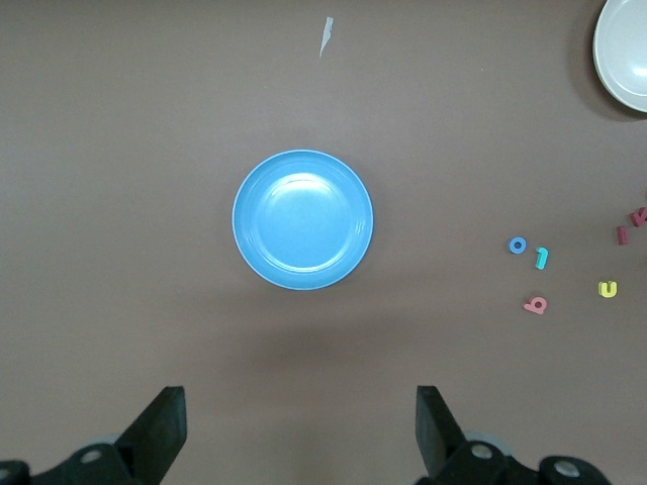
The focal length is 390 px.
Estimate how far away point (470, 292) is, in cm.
59.3
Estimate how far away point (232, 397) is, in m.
0.60
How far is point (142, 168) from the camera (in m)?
0.56
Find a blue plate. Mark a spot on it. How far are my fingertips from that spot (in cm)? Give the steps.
Where the fingertips would meet: pixel (302, 394), depth ~ 16.4 cm
Blue plate: pixel (301, 217), depth ~ 56.9 cm
Ahead = object depth - fingertip depth = 56.9 - 16.4 = 40.5 cm
Right of the fingertips ~ -2.6 cm
Down from the fingertips ~ -10.5 cm
Straight-line distance = sqrt(ahead**2 + right**2 + down**2) = sqrt(40.5**2 + (-2.6)**2 + (-10.5)**2) = 41.9 cm
